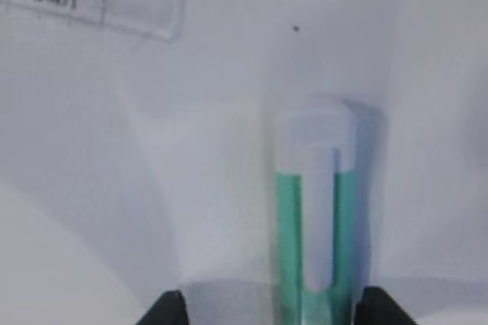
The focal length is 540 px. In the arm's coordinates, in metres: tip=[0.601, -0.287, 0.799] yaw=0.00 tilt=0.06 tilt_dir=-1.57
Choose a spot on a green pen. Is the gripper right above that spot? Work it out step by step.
Green pen: pixel (315, 280)
Where the gripper would land: (268, 296)
Error right in the image ≈ 0.009 m
Error up in the image ≈ 0.012 m
Image right, in the arm's axes = (cos(yaw), sin(yaw)) = (cos(0.00), sin(0.00)) = (1.000, 0.000)
Image up, in the arm's axes = (-sin(yaw), cos(yaw)) = (0.000, 1.000)
Move = error right × image right + error up × image up = 0.009 × (1.000, 0.000) + 0.012 × (0.000, 1.000) = (0.009, 0.012) m
New position = tip + move = (0.601, -0.287) + (0.009, 0.012) = (0.610, -0.275) m
Distance to move = √(0.009² + 0.012²) = 0.015 m
Lined up (within 0.02 m)? 0.015 < 0.02, so yes
